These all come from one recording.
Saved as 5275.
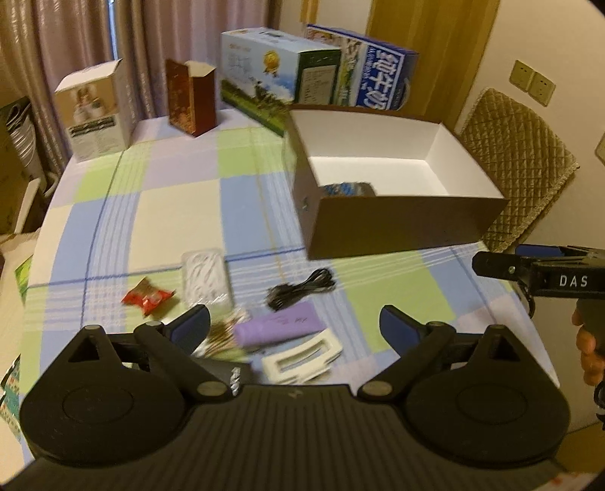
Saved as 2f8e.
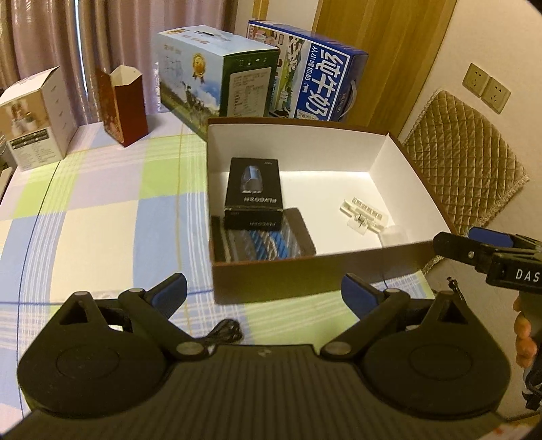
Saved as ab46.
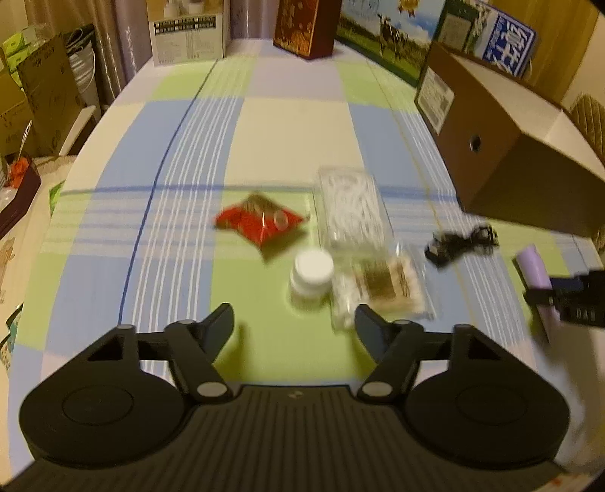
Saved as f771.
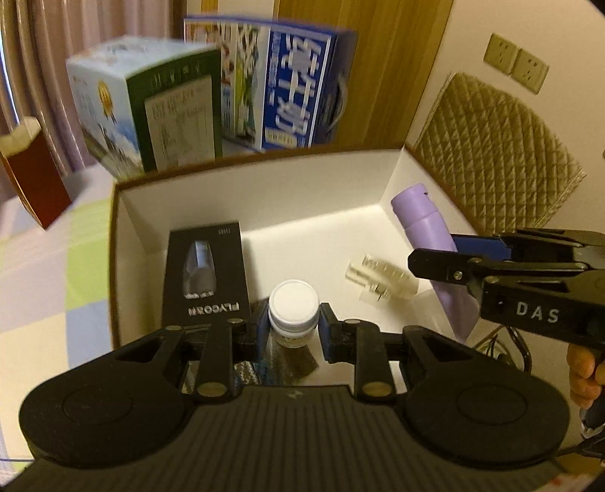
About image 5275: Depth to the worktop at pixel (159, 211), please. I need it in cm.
Roughly 42.1 centimetres.

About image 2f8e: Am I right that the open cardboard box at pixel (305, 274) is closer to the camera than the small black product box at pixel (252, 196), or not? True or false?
true

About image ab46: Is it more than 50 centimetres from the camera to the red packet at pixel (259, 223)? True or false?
false

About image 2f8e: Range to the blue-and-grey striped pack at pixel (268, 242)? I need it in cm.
35.0 centimetres from the camera.

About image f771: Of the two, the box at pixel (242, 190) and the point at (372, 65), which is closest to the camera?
The box at pixel (242, 190) is closer.

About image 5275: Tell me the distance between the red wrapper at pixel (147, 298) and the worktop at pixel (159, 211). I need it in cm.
It comes to 17.4 centimetres.

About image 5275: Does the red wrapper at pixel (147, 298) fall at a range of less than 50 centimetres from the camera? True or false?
true

